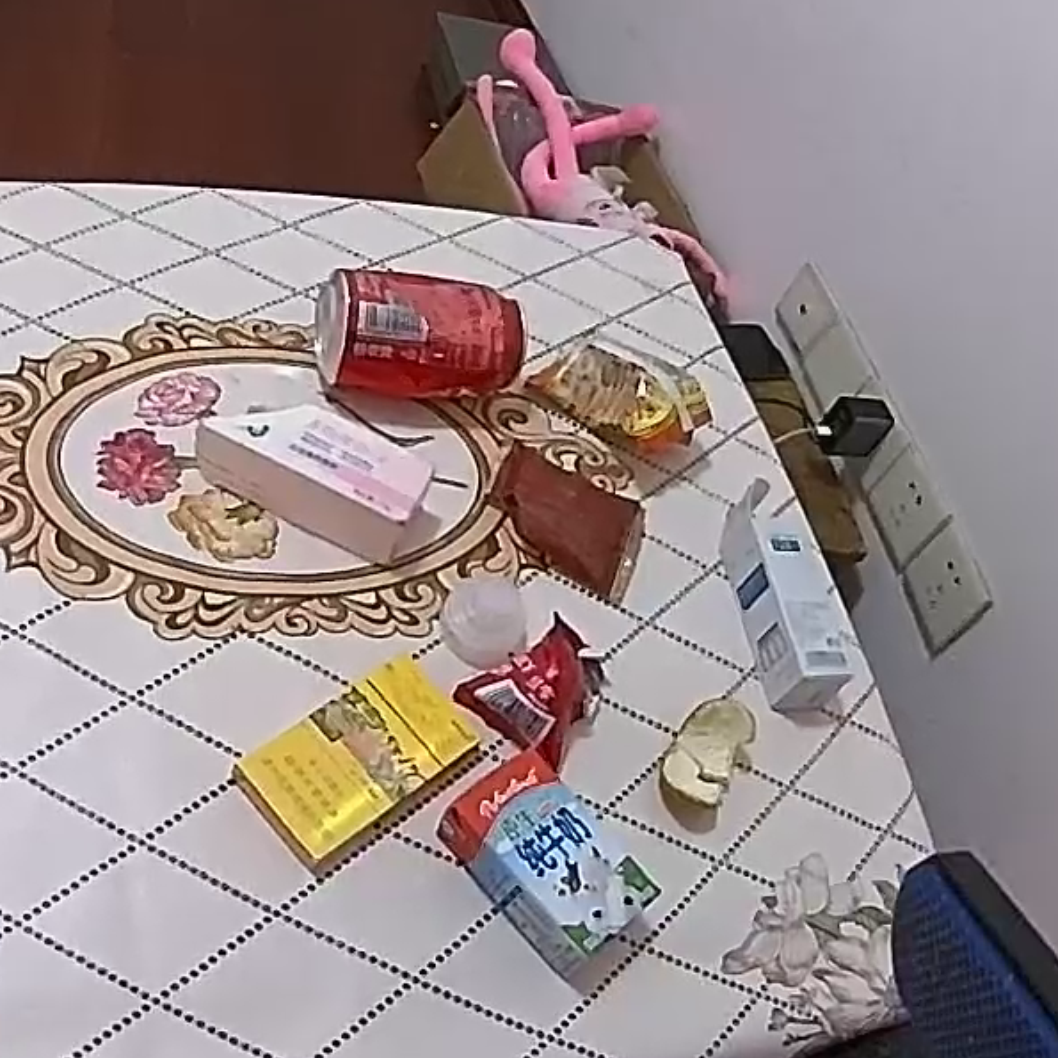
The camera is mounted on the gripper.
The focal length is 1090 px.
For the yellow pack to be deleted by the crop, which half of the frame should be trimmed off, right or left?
left
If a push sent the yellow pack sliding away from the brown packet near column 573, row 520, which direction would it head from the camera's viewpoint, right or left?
left
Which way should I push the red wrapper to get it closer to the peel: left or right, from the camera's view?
right
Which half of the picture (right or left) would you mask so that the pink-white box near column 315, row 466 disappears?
left
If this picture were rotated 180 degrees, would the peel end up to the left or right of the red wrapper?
left
